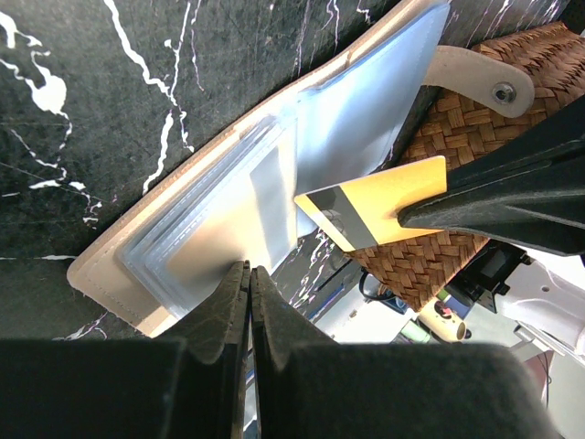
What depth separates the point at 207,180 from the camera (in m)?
0.11

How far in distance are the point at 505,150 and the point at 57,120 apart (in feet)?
0.49

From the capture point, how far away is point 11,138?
0.06 meters

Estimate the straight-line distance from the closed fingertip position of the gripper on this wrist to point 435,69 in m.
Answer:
0.13

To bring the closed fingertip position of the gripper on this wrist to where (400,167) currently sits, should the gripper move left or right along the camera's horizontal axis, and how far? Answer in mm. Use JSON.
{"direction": "right", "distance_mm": 55}

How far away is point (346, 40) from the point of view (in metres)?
0.13

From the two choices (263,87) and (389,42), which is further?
(389,42)

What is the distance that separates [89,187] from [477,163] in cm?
14.0

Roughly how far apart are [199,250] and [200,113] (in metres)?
0.04

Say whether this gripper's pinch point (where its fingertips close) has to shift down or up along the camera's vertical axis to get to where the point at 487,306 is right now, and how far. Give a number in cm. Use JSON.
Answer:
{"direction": "down", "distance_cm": 8.6}

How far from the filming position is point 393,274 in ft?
1.06

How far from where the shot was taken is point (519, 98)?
182 mm

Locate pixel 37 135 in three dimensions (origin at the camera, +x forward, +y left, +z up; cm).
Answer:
(6.5, 4.5, 1.5)

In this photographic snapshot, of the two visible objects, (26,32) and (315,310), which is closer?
(26,32)

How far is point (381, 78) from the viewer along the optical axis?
0.15 meters

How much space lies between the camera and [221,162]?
107mm

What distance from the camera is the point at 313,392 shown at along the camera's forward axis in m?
0.03

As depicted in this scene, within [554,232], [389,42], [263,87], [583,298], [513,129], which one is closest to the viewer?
[263,87]

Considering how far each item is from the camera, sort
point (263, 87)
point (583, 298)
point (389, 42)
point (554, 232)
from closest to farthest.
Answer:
point (263, 87)
point (389, 42)
point (554, 232)
point (583, 298)

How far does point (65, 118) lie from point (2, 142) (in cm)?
1.1

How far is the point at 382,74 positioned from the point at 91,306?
12.6 cm

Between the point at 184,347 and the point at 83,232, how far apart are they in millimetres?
69

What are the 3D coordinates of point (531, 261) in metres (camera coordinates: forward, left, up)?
(0.495, -0.283, -0.050)

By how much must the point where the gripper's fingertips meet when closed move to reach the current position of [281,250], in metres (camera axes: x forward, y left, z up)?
(0.027, -0.012, 0.006)

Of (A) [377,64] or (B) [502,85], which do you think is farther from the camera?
(B) [502,85]

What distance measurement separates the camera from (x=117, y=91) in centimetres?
7.3

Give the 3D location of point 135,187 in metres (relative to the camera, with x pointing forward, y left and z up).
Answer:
(0.094, 0.039, 0.008)
